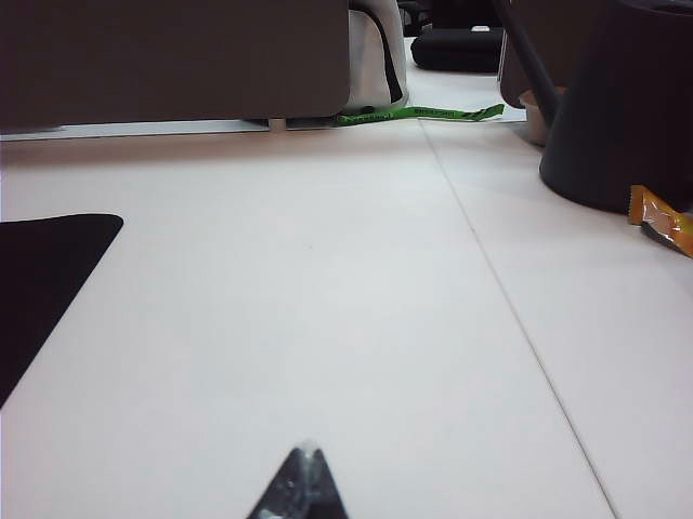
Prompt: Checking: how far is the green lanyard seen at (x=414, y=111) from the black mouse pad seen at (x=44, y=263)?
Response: 20.1 in.

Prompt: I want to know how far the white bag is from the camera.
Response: 27.1 in.

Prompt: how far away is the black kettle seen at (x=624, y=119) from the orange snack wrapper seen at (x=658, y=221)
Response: 3.7 in.

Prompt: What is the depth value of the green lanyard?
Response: 28.3 in.

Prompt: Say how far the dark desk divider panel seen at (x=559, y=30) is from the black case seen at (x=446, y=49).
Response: 14.1 in.

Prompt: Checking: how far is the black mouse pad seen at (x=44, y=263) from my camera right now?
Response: 16.1 in.

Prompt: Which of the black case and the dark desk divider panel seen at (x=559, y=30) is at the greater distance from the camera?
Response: The black case.

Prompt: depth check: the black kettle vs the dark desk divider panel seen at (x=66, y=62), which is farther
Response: The dark desk divider panel.

